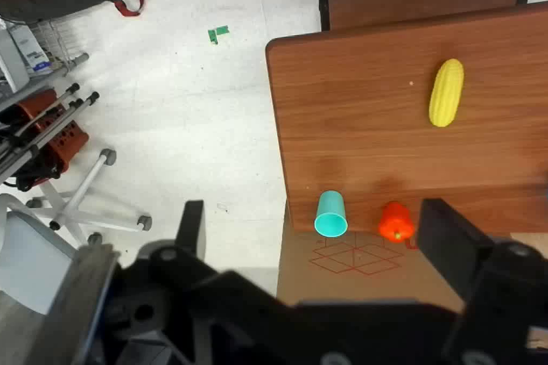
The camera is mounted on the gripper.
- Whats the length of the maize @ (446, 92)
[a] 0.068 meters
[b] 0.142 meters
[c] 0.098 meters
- c
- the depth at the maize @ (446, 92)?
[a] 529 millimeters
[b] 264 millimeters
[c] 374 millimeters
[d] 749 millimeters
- a
